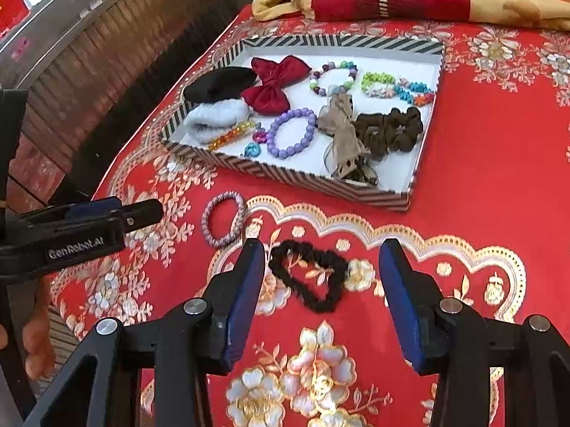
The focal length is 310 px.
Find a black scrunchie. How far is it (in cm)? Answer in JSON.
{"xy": [326, 259], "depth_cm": 25.2}
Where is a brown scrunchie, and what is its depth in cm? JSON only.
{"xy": [395, 131], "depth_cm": 29.8}
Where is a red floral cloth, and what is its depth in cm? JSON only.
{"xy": [556, 201], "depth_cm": 22.4}
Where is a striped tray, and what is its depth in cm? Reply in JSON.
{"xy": [357, 45], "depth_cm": 40.4}
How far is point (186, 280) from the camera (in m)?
0.282
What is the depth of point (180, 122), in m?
0.407
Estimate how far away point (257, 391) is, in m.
0.202
